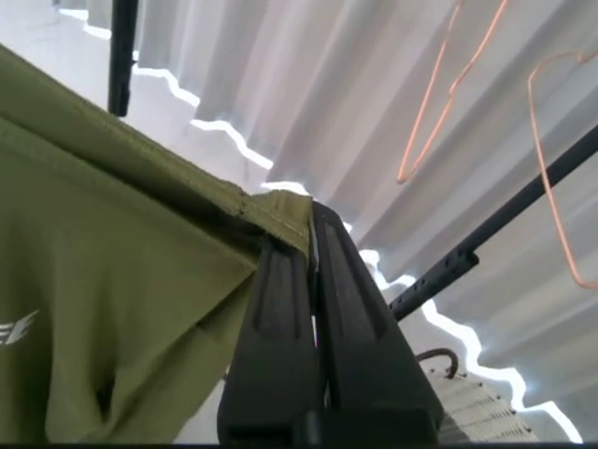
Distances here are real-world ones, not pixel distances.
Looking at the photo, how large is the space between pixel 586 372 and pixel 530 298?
25.8 centimetres

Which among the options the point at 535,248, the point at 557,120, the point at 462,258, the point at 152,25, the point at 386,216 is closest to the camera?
the point at 462,258

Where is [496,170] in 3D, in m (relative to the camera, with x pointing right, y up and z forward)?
(0.530, 0.146, 1.130)

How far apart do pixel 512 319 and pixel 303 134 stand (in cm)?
93.0

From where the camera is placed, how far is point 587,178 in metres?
1.04

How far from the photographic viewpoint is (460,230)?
1.27m

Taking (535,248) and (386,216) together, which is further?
(386,216)

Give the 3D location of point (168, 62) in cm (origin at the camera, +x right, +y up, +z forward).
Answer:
(-56.8, 70.3, 172.5)

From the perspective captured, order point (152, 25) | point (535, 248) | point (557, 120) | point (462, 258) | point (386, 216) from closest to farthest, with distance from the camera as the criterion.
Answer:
point (462, 258) < point (557, 120) < point (535, 248) < point (386, 216) < point (152, 25)

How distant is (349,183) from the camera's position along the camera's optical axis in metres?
1.47

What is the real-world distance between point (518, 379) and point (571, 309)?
1.256ft

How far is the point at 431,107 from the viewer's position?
3.799 feet

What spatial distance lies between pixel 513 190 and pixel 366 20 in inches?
24.29

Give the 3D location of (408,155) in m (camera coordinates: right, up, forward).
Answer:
(0.322, 0.205, 1.234)

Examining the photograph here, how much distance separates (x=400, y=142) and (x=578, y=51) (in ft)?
1.57

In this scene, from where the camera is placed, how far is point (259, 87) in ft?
4.88

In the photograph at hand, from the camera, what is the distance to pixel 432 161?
1.22m

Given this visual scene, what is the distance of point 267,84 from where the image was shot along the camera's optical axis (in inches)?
57.42

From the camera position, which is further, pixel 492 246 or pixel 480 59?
pixel 492 246

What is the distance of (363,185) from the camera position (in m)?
1.44

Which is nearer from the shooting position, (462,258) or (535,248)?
(462,258)

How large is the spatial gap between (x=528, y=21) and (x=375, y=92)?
0.42 m

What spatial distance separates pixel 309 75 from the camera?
1.34 metres
